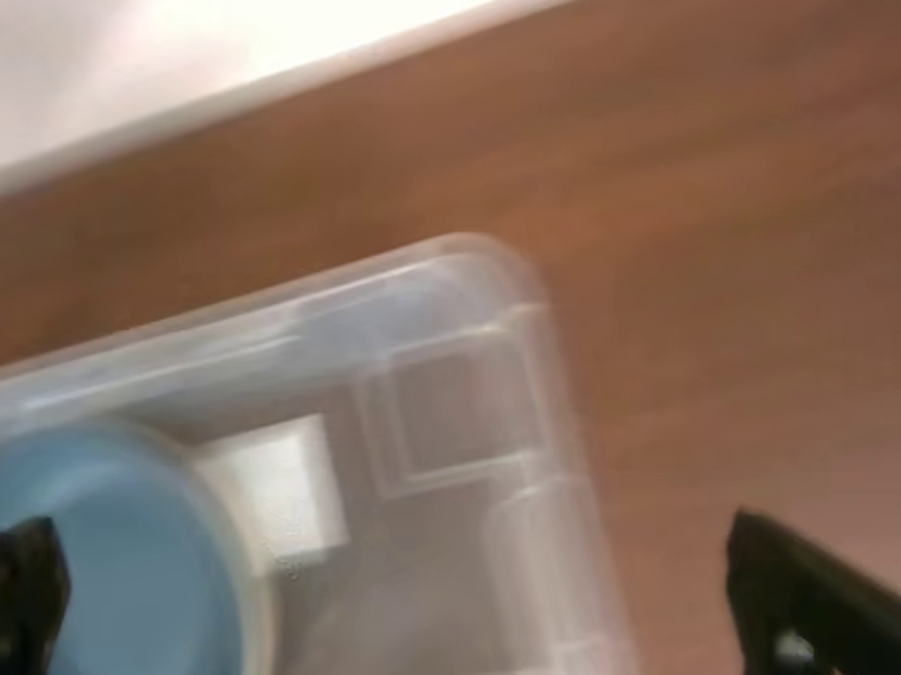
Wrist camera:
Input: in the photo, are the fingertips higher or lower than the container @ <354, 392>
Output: lower
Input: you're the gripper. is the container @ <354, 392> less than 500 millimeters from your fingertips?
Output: yes
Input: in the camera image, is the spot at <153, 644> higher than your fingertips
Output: no
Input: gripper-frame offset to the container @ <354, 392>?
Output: left 15 millimeters, then down 134 millimeters, then forward 257 millimeters
